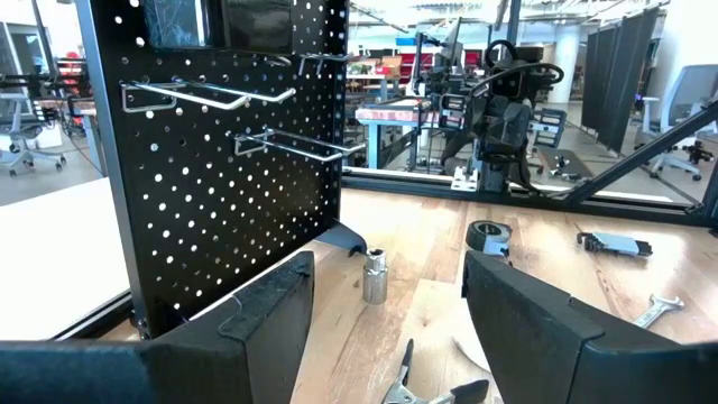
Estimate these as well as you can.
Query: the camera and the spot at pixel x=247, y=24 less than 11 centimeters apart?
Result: no
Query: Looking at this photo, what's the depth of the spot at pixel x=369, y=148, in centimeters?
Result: 214 centimeters
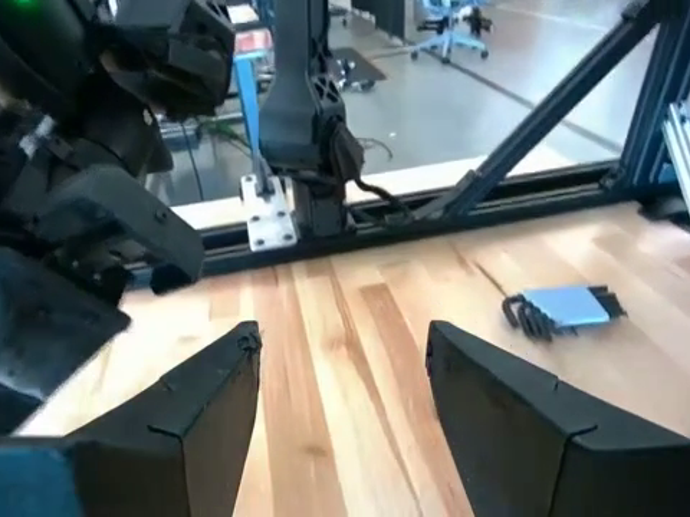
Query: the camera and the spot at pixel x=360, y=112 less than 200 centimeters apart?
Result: no
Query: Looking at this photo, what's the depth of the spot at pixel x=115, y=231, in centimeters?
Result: 15 centimeters
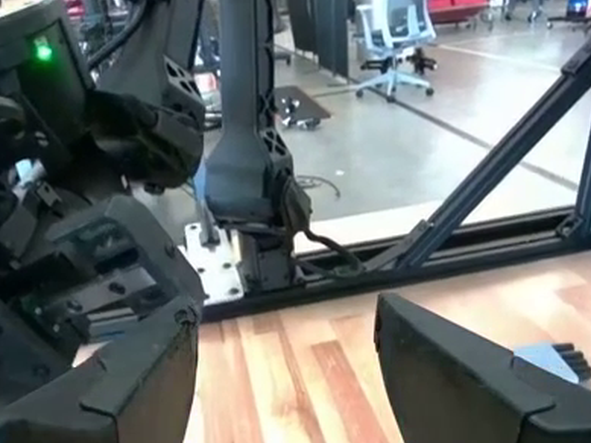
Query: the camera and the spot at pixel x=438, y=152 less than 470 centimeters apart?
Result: yes
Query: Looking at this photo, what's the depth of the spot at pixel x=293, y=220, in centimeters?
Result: 47 centimeters
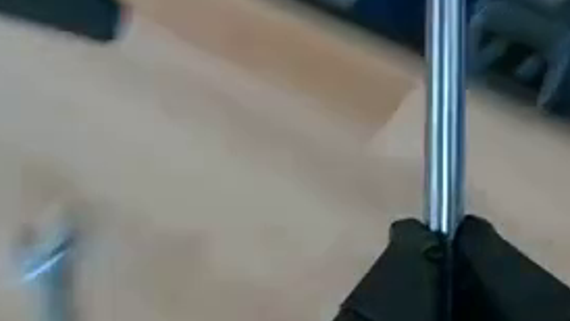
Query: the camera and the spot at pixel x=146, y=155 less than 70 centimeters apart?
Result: yes
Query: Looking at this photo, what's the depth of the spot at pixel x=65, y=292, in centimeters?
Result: 30 centimeters
